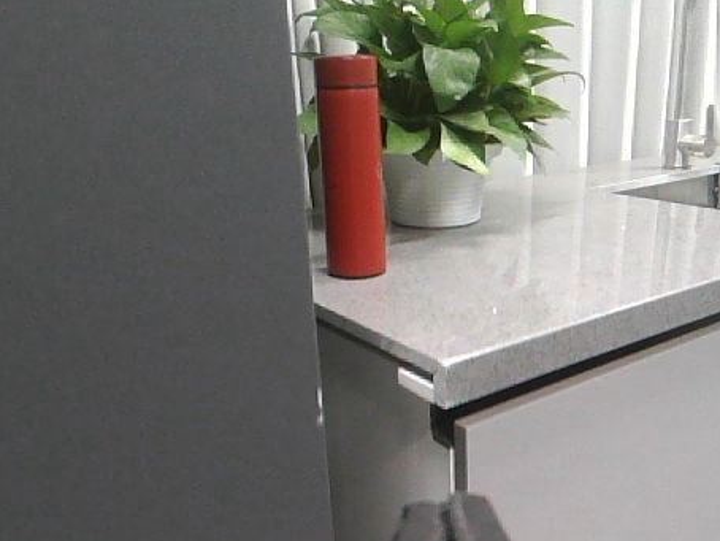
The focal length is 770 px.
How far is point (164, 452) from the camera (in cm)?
40.2
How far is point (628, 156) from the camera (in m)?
1.65
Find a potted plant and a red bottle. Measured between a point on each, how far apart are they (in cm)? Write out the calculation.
Potted plant: pixel (435, 83), depth ≈ 93.6 cm
Red bottle: pixel (351, 165), depth ≈ 82.2 cm
Offset in the image plane ≈ 15.1 cm
Depth offset = 93.6 − 82.2 = 11.4 cm
Total distance = √(offset in the image plane² + depth offset²) = √(15.1² + 11.4²) = 18.9 cm
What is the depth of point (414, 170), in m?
1.08
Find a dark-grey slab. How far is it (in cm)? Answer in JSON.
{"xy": [111, 354], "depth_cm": 36.9}
